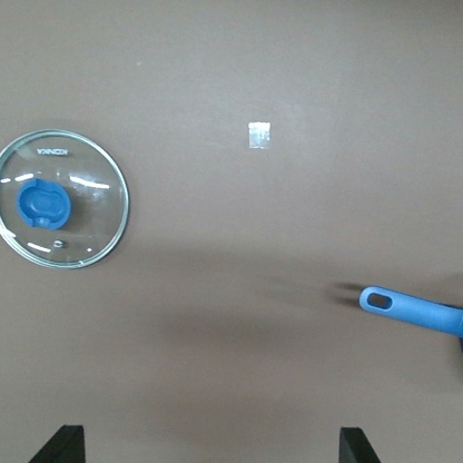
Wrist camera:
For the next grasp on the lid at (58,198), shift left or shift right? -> From what I can see, left.
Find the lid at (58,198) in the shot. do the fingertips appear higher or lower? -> The fingertips are lower in the shot.
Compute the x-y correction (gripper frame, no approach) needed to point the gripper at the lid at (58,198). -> Move the gripper 19.8 centimeters to the left and 11.7 centimeters up.
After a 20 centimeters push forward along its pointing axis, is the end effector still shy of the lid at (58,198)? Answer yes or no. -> yes
